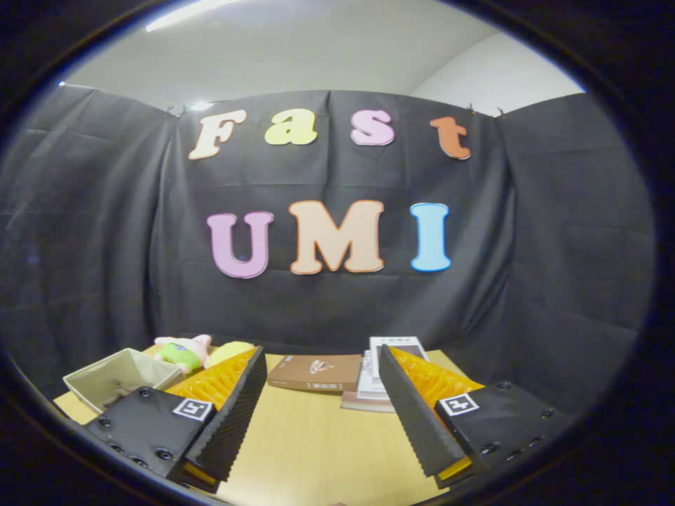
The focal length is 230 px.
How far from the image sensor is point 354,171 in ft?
2.887

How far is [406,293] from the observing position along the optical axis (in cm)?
86.9

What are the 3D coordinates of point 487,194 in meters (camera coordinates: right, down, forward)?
(0.614, -0.280, 0.770)

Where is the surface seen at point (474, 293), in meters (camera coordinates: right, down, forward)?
(0.545, 0.177, 0.789)

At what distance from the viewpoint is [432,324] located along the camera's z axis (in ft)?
2.718

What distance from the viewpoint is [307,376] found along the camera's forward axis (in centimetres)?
56.5

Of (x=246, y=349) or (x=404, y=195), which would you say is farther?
(x=404, y=195)

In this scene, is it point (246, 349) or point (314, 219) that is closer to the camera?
point (246, 349)

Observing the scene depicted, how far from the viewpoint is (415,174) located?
0.854 meters

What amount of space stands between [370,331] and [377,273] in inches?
10.92

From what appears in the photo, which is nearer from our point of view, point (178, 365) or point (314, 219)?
point (178, 365)

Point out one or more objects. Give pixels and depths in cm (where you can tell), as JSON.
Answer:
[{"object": "brown book", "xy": [313, 372], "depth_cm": 58.3}, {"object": "table", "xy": [313, 443]}, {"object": "open storage box", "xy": [112, 378]}]

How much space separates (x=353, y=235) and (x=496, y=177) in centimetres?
68.4

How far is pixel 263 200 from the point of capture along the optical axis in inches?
36.11

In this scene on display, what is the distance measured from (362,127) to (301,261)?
2.358 ft

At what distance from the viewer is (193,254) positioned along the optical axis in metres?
0.919

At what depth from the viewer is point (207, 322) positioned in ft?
2.987

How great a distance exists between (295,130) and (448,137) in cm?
68.7
